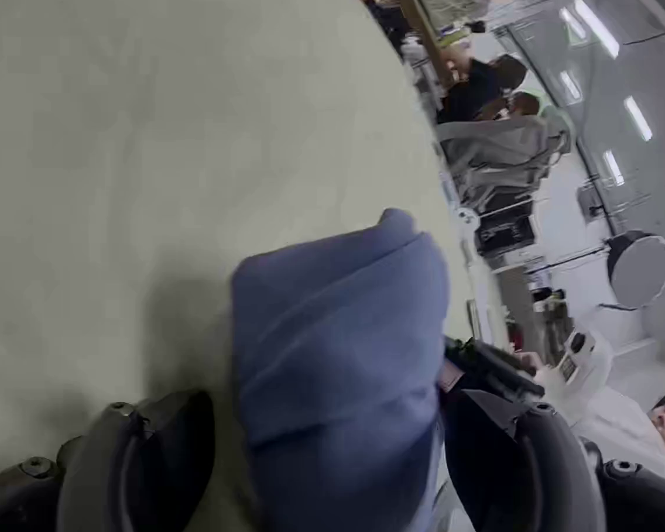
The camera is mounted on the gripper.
Between the spot at <131, 130> and the spot at <403, 197>, the greater distance from the camera belongs to the spot at <403, 197>.
Measured from the camera, the spot at <302, 27> is twenty-seven centimetres away.
The distance of the spot at <403, 197> from the spot at <460, 31> is about one hundred forty-nine centimetres.
The spot at <92, 41> appears at a camera distance of eight centimetres.
Depth-wise, of the spot at <517, 335> and the spot at <460, 31>, the nearer is the spot at <460, 31>.
From where the picture was taken, the spot at <204, 202> is about twelve centimetres away.
The distance from the spot at <92, 41> to the spot at <302, 27> is twenty-four centimetres.
The spot at <204, 202> and the spot at <517, 335> are three hundred sixty-one centimetres apart.
